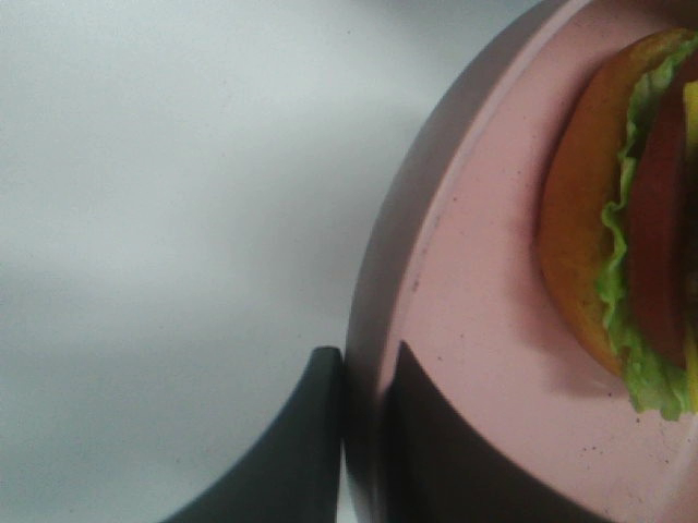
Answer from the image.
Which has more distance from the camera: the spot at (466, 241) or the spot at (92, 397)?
spot at (92, 397)

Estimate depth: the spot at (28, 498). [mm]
211

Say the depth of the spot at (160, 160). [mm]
206

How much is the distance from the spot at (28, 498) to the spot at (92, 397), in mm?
44

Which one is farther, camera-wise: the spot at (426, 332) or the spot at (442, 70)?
spot at (442, 70)

